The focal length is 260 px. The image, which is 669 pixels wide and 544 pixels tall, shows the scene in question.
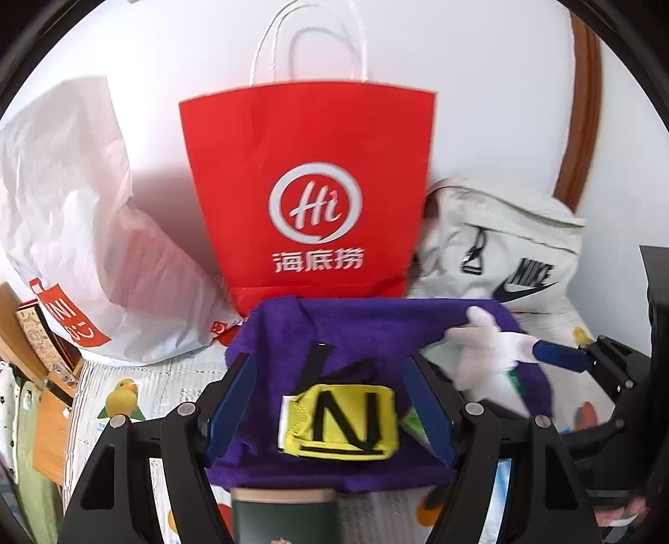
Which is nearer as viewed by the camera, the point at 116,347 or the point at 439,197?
the point at 116,347

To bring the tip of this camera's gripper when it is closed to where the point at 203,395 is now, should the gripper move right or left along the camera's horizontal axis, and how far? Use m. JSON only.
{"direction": "left", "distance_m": 0.045}

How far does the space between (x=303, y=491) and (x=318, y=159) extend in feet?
0.856

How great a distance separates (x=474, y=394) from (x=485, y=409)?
0.638 feet

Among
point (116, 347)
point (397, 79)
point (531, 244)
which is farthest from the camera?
point (531, 244)

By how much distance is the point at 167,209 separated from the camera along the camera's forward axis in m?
0.302

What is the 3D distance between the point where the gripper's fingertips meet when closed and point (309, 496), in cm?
11.1

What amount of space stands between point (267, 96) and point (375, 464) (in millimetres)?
332

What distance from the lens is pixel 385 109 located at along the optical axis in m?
0.173

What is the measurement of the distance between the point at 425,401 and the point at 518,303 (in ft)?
1.125

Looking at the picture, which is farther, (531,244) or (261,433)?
(531,244)

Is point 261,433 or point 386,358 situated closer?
point 261,433

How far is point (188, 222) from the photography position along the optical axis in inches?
12.78

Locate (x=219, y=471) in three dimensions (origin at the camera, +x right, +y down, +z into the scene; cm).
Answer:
(-8.9, 14.4, 15.4)

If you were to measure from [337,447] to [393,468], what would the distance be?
2.41 inches

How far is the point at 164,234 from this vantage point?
23.4 centimetres

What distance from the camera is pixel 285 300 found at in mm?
300

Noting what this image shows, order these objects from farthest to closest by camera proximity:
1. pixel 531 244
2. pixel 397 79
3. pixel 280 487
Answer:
pixel 531 244 > pixel 397 79 > pixel 280 487

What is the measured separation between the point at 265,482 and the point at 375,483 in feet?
0.288

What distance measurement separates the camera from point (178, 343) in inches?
10.02

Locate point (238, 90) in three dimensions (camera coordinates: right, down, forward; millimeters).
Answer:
(-73, -159, 149)

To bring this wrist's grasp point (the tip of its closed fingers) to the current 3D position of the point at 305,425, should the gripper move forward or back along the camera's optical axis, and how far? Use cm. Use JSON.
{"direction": "forward", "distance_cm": 7.4}

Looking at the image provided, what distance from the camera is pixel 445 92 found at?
0.872ft

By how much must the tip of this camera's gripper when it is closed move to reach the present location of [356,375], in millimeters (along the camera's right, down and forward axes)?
(27, 51, 120)

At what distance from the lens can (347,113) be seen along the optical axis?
0.173 meters

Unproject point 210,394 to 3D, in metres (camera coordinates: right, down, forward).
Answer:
(-0.043, 0.037, 0.079)

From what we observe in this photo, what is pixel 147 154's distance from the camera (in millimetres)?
243
